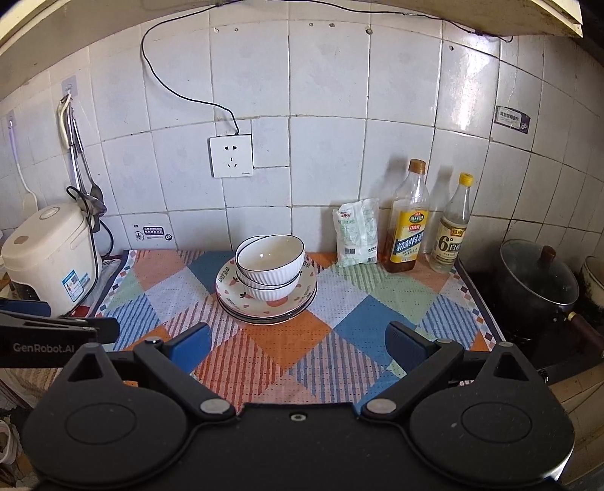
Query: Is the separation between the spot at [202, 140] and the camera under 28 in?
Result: yes
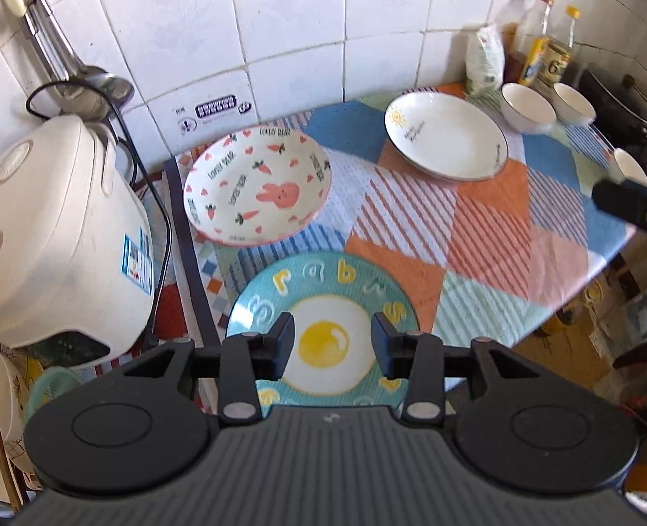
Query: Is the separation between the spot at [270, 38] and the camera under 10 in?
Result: no
